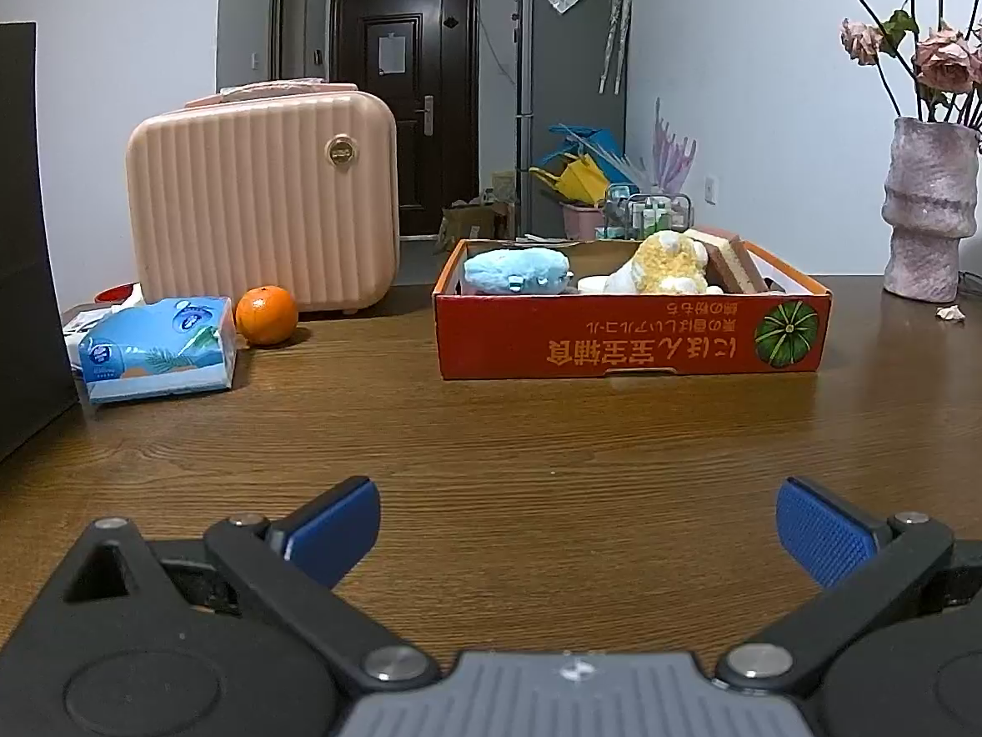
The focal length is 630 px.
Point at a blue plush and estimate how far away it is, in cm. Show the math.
Pixel: (515, 274)
Opposite edges: (463, 270), (570, 270)
Size in pixels = 570 - 463 = 107 px
Actual size ≈ 9.0 cm
Depth = focal length * actual size / size in pixels = 630 * 9.0 / 107 = 53.0 cm
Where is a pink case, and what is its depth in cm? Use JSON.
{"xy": [263, 205], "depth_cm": 57.6}
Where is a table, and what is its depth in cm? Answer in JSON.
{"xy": [584, 438], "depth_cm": 41.2}
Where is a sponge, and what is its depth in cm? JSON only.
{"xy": [734, 263], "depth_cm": 53.7}
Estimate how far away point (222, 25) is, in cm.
227.6
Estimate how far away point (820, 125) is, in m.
1.368
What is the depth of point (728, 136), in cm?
190.1
